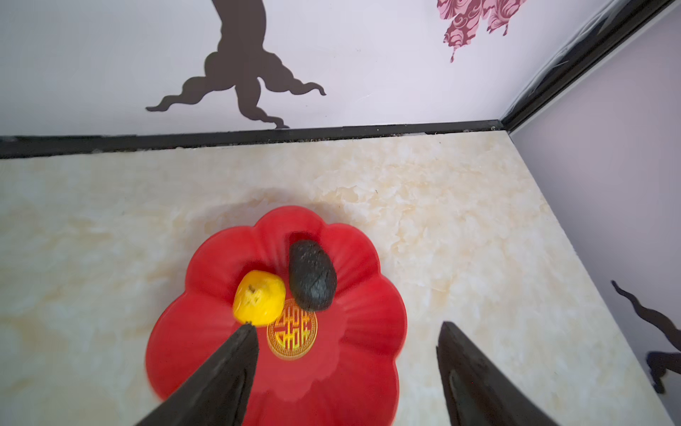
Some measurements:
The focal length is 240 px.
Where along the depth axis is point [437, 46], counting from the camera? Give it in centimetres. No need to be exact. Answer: It's about 38 cm away.
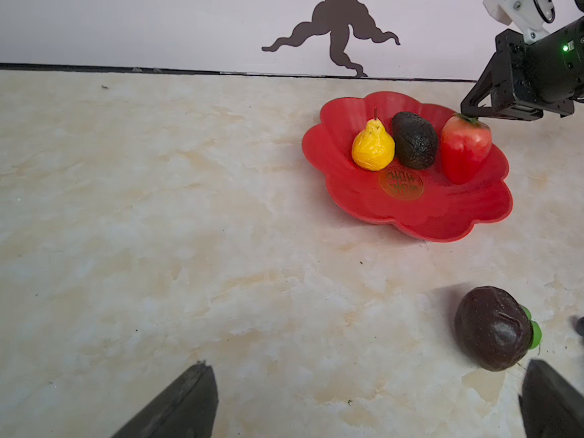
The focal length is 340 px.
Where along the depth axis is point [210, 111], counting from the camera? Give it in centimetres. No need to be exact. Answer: It's about 50 cm away.
